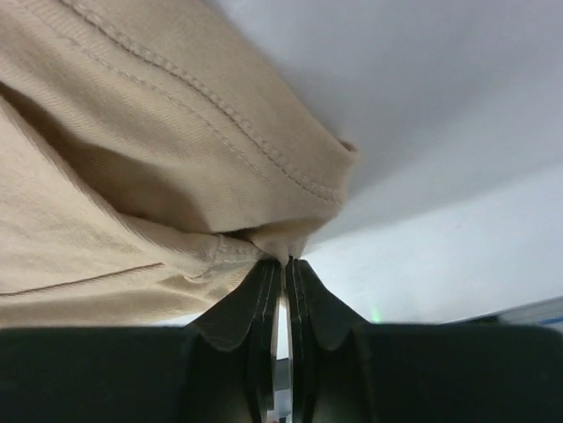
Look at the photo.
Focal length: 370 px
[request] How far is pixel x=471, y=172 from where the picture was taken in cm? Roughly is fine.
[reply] 12 cm
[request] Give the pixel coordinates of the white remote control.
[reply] not in frame
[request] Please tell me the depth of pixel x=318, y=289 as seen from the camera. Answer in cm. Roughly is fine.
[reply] 10 cm
